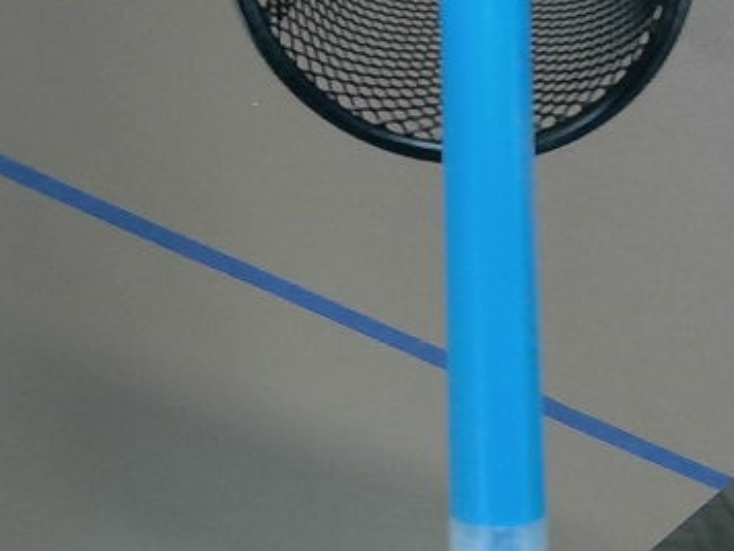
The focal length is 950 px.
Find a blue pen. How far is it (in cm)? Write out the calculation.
Position in the image: (493, 281)
Opposite edges: (446, 287), (536, 285)
Size in pixels = √((536 - 446)² + (287 - 285)²) = 90 px
Real size ≈ 1.3 cm
Depth = focal length × real size / size in pixels = 950 × 1.3 / 90 = 13.7 cm
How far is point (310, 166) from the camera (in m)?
0.332
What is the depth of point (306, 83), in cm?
21.0
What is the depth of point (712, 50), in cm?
27.7
